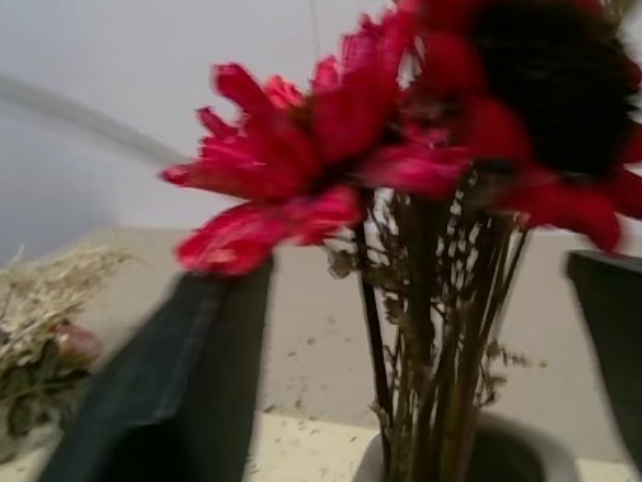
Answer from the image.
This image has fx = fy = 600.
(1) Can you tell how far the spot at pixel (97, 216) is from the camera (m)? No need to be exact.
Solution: 0.96
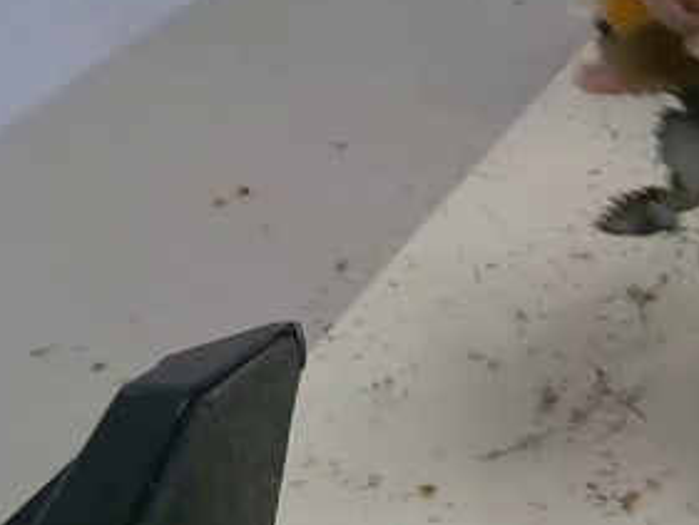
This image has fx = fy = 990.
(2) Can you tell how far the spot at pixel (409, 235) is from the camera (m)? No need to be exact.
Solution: 0.47
